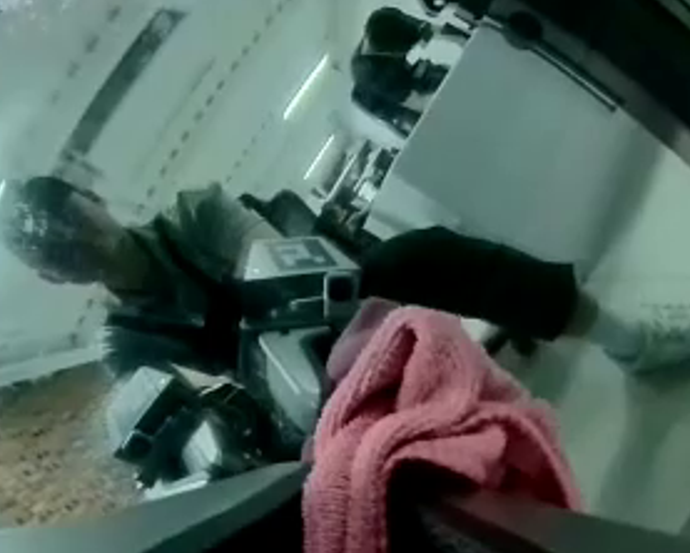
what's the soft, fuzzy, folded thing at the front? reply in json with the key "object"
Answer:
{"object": "cloth"}
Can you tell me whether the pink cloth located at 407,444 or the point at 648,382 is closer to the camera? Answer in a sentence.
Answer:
For the pink cloth located at 407,444 versus the point at 648,382, closer to the camera is the pink cloth located at 407,444.
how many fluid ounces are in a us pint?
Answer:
16 fluid ounces
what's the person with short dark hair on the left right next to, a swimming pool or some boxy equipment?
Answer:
some boxy equipment
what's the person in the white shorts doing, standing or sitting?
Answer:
sitting, but the shorts are black
